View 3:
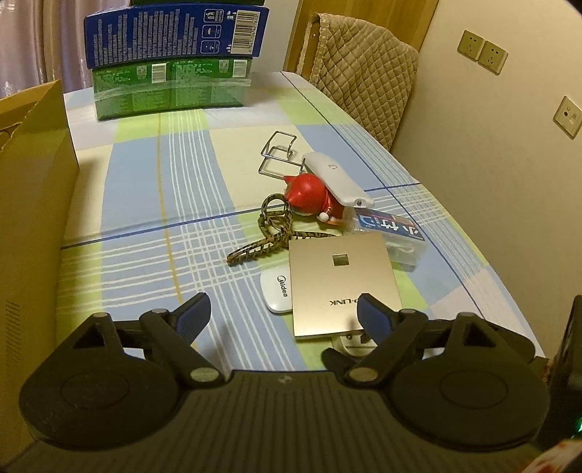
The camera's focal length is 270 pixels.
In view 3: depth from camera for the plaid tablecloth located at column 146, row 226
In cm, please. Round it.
Somewhere near 25 centimetres.

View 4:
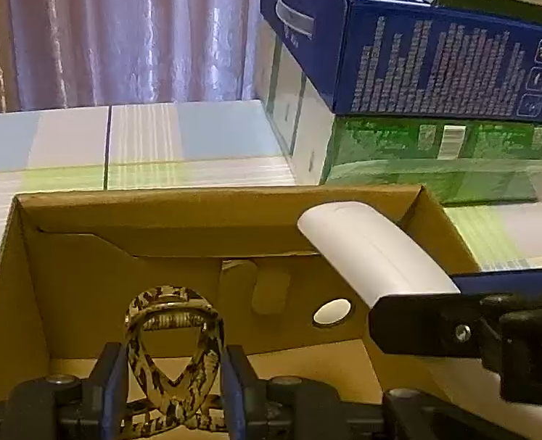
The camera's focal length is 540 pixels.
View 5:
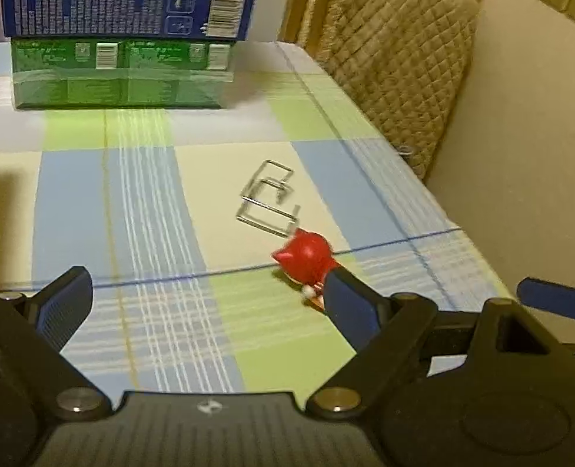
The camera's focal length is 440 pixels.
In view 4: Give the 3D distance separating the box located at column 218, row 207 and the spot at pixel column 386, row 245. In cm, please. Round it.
~10 centimetres

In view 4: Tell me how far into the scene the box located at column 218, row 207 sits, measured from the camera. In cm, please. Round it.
About 26 centimetres from the camera.

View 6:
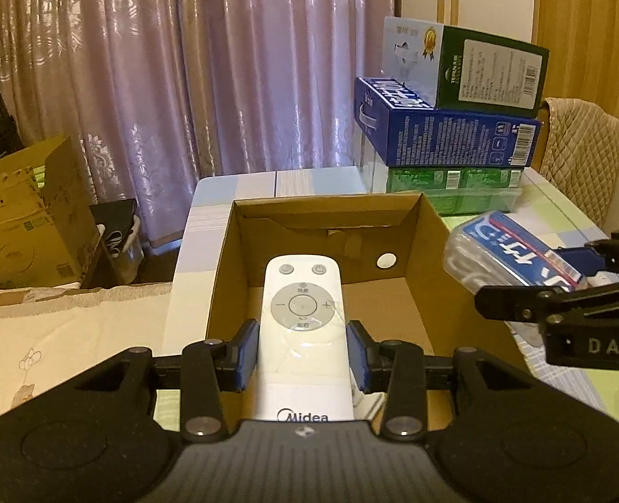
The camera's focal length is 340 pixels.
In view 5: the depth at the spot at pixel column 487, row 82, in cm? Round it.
Roughly 92 centimetres from the viewpoint.

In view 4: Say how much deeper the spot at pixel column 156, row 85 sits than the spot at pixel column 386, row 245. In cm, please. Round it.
Roughly 123 centimetres farther from the camera.

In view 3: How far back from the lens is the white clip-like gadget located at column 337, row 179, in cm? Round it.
It's 29 centimetres away.

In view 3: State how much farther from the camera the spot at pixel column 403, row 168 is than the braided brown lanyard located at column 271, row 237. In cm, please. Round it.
18 centimetres farther.

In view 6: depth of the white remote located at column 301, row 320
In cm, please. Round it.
Around 16 centimetres.

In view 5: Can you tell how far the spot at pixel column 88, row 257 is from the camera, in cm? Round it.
Roughly 34 centimetres from the viewpoint.

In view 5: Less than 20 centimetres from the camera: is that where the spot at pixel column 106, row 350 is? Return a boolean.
false

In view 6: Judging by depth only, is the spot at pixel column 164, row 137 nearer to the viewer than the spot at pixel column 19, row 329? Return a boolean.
false

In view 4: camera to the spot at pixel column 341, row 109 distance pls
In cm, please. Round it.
About 40 centimetres.

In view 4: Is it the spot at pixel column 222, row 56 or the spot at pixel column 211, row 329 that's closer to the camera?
It's the spot at pixel column 211, row 329.

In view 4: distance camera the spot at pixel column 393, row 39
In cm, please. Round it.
It's 37 centimetres away.

